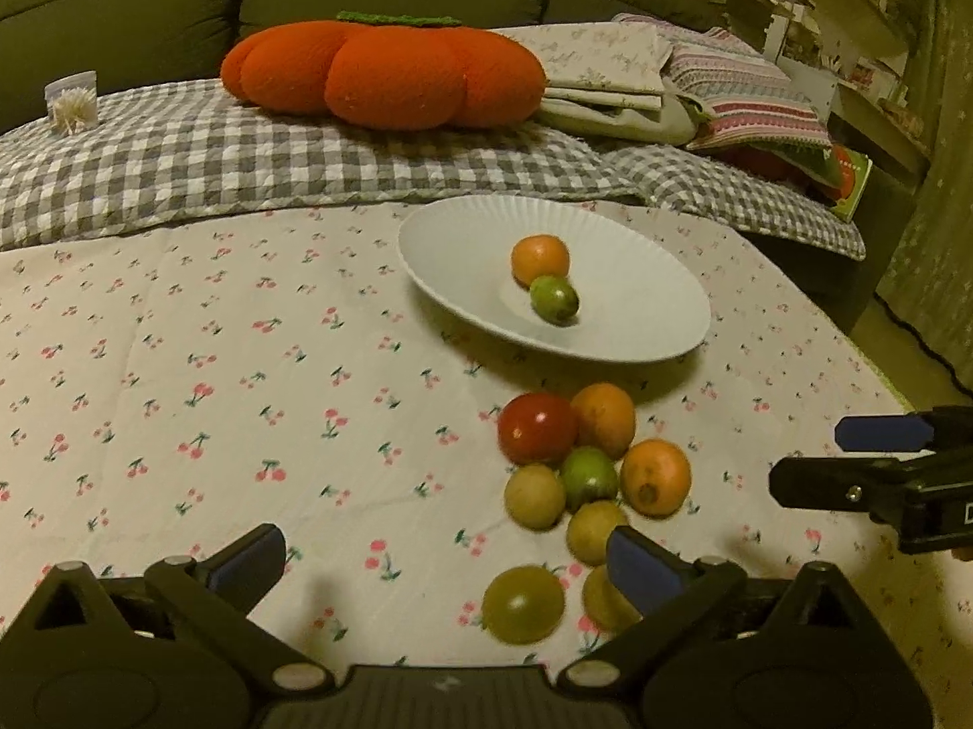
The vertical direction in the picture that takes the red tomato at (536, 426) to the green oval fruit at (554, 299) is up.
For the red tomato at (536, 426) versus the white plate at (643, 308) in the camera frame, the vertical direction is down.
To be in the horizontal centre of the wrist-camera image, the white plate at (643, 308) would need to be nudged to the left.
